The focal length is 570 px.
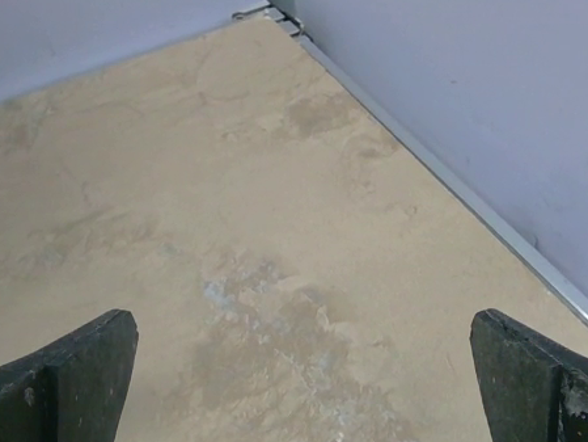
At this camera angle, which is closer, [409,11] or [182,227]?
[182,227]

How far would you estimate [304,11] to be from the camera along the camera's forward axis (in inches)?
21.15

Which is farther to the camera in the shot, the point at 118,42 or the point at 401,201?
the point at 118,42

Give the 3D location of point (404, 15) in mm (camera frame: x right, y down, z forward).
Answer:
(77, -143, 404)

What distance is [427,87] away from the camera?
404mm

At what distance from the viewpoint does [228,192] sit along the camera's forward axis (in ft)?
1.183

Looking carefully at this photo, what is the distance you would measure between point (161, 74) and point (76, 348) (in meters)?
0.374

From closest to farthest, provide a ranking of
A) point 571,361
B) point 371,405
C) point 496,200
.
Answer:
point 571,361
point 371,405
point 496,200

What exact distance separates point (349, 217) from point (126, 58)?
286mm

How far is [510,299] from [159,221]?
0.207 metres

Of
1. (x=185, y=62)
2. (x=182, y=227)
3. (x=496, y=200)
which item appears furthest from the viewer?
(x=185, y=62)

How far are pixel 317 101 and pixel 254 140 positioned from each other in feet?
0.196

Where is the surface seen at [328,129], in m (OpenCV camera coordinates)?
(0.023, -0.062, 0.394)

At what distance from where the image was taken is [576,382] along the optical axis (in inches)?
3.59

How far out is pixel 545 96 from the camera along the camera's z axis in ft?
1.044

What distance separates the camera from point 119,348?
0.450 ft

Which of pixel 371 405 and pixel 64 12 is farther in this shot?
pixel 64 12

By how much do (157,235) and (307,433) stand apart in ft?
0.502

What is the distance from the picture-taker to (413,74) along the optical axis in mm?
415

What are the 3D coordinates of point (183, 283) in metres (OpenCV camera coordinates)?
(-0.061, 0.035, 0.314)

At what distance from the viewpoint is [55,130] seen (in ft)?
1.371

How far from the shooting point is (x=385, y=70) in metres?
0.443

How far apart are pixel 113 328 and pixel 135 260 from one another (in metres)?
0.202
